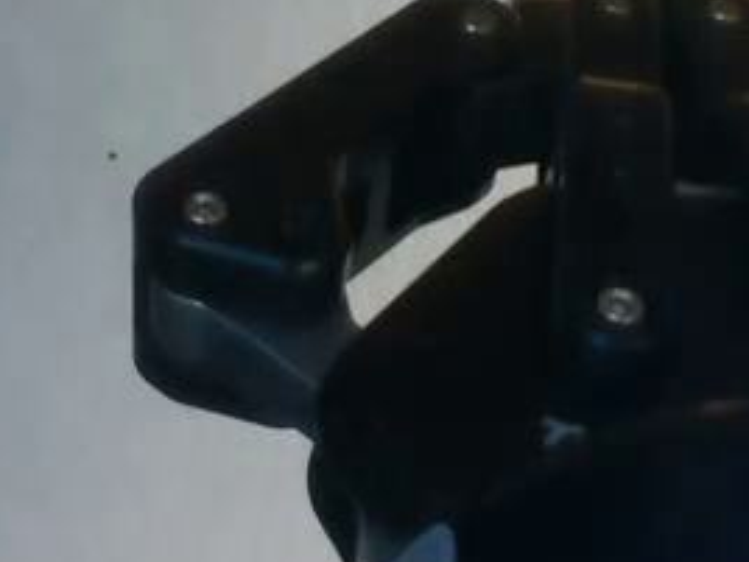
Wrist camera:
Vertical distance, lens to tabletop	15.9 inches.
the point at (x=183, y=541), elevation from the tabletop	0.0 inches.
